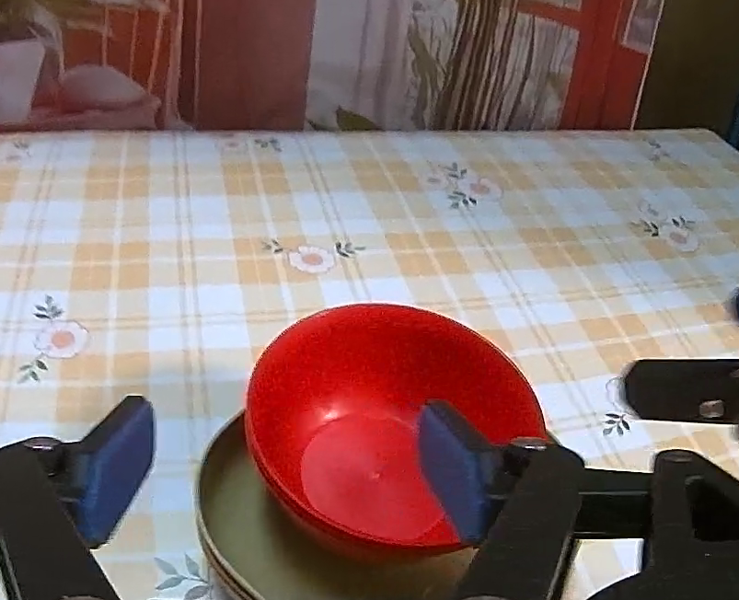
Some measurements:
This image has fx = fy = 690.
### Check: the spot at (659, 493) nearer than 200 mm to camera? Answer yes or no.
yes

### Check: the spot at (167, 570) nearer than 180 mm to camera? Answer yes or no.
no

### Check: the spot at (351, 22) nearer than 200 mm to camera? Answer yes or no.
no

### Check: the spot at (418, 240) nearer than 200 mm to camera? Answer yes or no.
no

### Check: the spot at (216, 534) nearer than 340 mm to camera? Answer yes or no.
yes

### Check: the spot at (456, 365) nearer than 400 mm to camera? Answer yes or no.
yes

